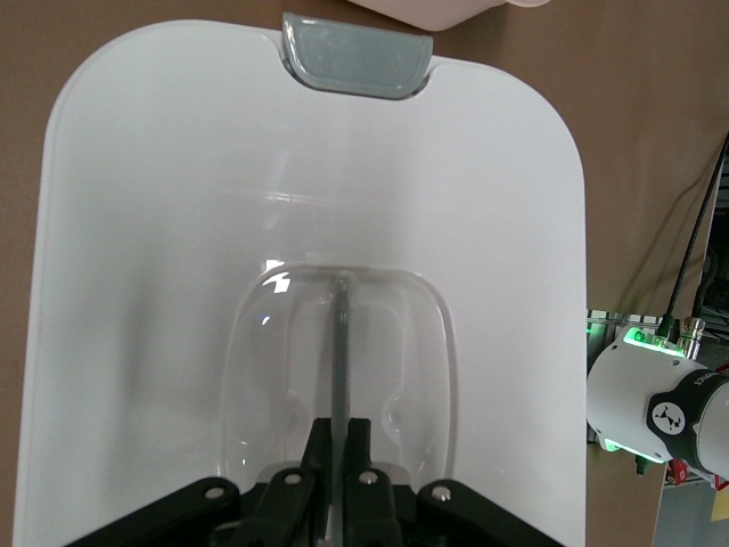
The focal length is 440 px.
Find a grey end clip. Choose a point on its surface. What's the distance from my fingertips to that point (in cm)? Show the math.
Where the fingertips would meet: at (340, 445), depth ~ 16.4 cm
Grey end clip: at (357, 58), depth ~ 18.7 cm
Forward = object depth - fingertip depth = 18.7 - 16.4 = 2.3 cm
Right of the fingertips ~ 0.6 cm
Down from the fingertips ~ -15.6 cm
Distance = sqrt(forward**2 + right**2 + down**2) = sqrt(2.3**2 + 0.6**2 + (-15.6)**2) = 15.8 cm
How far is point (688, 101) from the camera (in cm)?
65.3
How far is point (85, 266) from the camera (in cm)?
16.9
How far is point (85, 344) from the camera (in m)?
0.169
